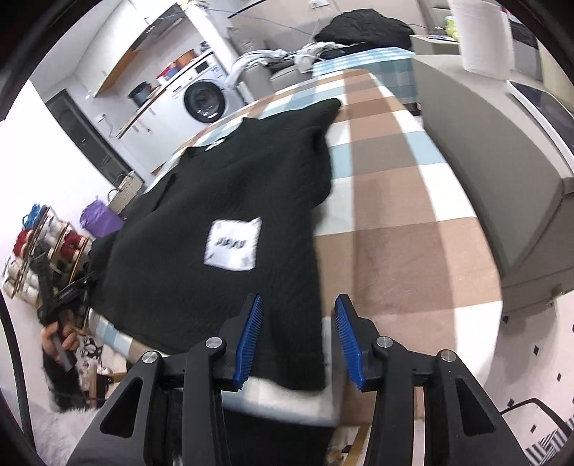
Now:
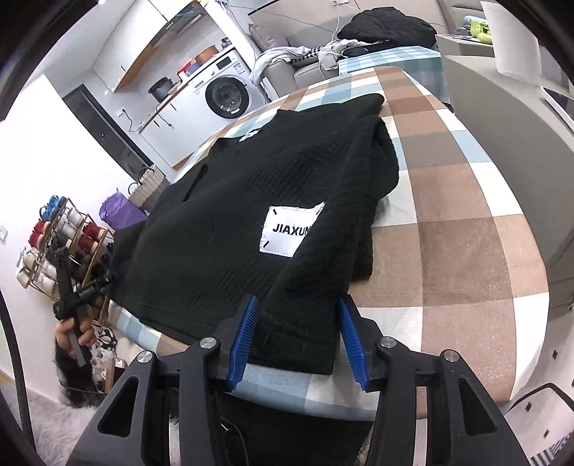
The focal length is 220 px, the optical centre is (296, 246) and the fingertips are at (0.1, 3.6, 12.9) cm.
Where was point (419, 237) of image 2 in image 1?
[353, 246]
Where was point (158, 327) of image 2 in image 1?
[131, 334]
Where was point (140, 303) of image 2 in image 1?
[114, 310]
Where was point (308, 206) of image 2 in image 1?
[248, 219]
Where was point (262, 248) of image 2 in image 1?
[207, 261]
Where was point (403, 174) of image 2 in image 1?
[344, 181]
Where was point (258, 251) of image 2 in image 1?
[203, 264]
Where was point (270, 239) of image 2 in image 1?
[214, 252]
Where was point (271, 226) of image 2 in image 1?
[215, 239]
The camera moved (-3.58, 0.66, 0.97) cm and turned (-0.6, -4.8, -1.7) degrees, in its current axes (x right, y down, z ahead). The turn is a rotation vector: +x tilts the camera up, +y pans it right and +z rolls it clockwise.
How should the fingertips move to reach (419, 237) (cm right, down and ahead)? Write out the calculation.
In image 1: (353, 246)
Lens distortion: too large to triangulate
Depth by eye ≈ 14.6 cm
Right of the camera ≈ 9.2 cm
Down from the camera ≈ -0.7 cm
From the fingertips = (right, down, depth) - fingertips = (9.2, -0.7, 14.6) - (0.1, 3.6, 12.9) = (9.1, -4.3, 1.7) cm
Would closing now pinch that exact spot? no
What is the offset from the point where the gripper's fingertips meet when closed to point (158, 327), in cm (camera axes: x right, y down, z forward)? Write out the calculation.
In image 1: (131, 334)
Lens distortion: too large to triangulate
Depth by eye ≈ 22.1 cm
Right of the camera ≈ -17.2 cm
Down from the camera ≈ 10.1 cm
From the fingertips = (right, down, depth) - fingertips = (-17.2, 10.1, 22.1) - (0.1, 3.6, 12.9) = (-17.3, 6.5, 9.2) cm
Would closing now pinch that exact spot? no
